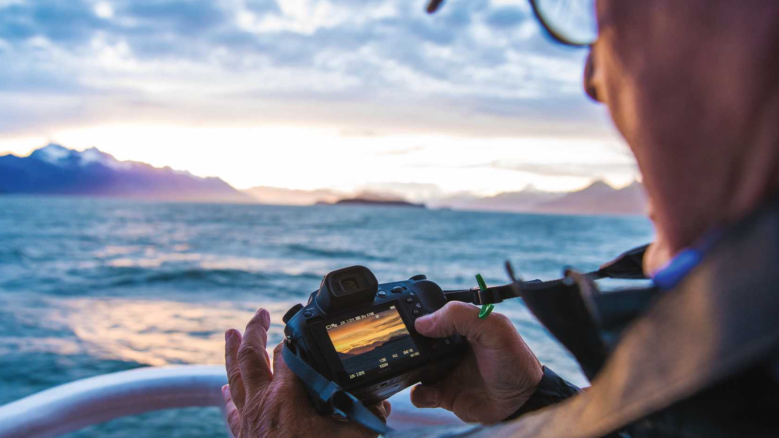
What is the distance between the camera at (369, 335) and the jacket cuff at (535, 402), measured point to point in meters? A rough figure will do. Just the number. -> 0.13
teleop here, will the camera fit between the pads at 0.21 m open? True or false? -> true
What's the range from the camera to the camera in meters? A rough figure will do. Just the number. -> 0.51
